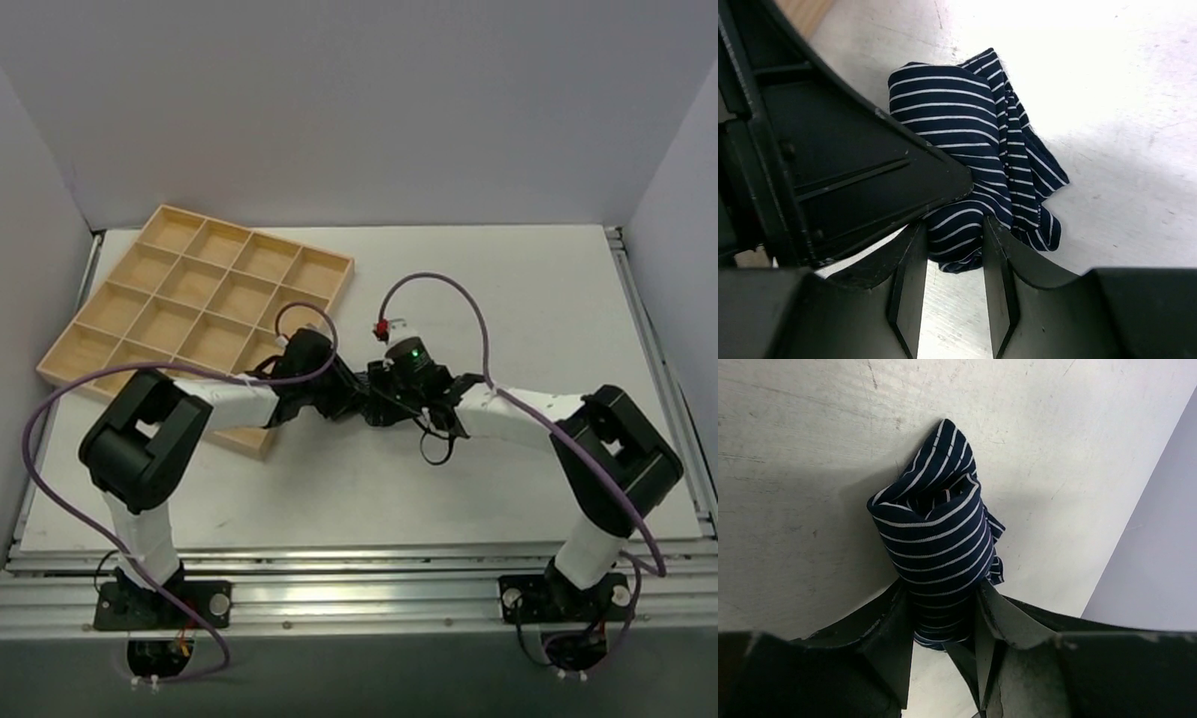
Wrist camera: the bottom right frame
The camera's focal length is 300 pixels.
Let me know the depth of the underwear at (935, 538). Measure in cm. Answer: Depth: 10.9 centimetres.
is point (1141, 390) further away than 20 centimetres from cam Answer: yes
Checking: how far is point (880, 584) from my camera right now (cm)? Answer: 14.9 centimetres.
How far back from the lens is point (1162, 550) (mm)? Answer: About 579 millimetres from the camera.
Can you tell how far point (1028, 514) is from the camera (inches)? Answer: Estimated at 9.3 inches.
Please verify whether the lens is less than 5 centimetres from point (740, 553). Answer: no
